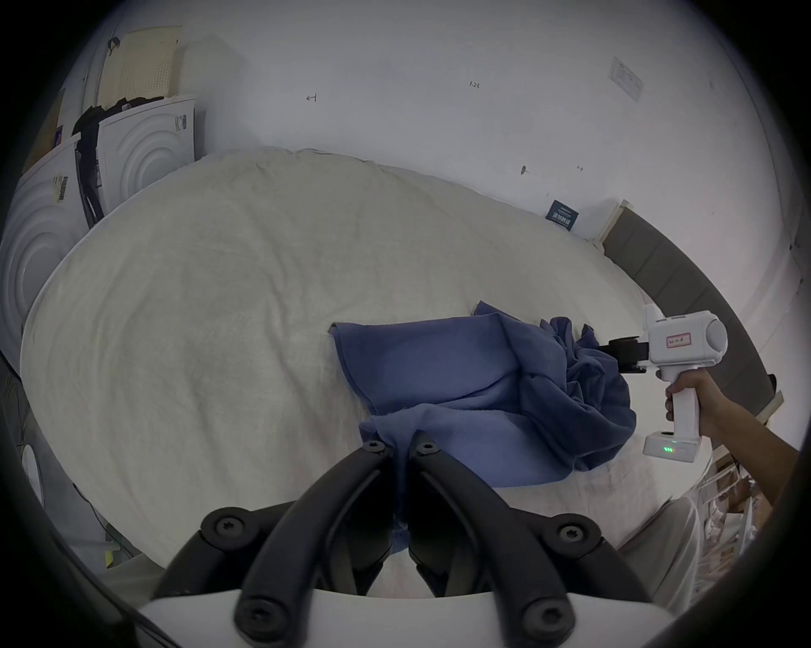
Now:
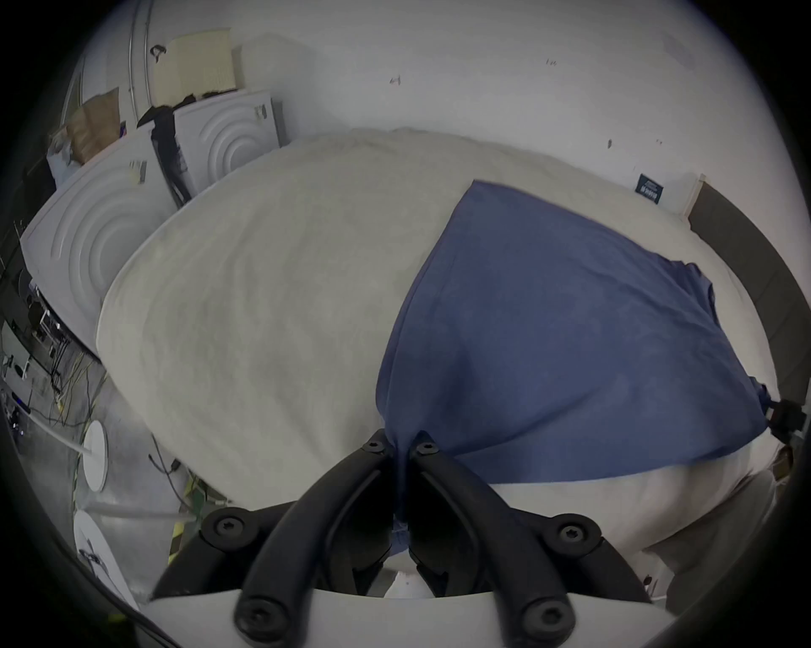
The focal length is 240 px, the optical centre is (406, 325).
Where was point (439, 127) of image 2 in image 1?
[346, 149]
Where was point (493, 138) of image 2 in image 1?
[400, 162]
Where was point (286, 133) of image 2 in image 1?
[203, 146]
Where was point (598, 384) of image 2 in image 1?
hidden
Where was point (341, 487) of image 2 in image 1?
on the gripper
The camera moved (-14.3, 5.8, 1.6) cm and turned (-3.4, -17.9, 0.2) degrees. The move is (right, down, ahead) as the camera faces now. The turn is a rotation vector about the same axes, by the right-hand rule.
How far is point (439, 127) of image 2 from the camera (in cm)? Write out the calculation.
Same point in image 1: (346, 149)
Lens distortion: too large to triangulate
Depth by eye ≈ 81.9 cm
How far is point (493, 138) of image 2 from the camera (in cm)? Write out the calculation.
Same point in image 1: (400, 162)
Lens distortion: too large to triangulate
Depth by eye ≈ 79.2 cm
